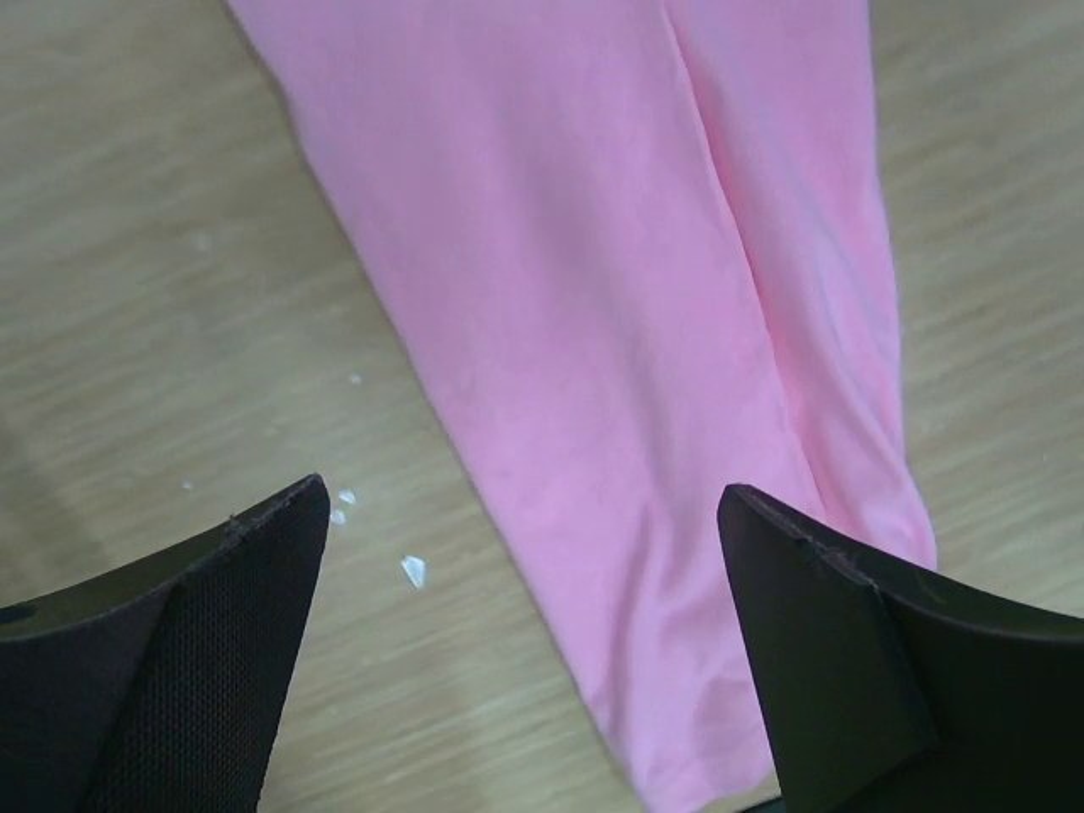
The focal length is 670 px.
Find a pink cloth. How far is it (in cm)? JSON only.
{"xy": [607, 204], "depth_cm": 25.0}
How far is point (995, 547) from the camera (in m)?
0.330
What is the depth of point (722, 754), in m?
0.352
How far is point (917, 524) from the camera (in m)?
0.316
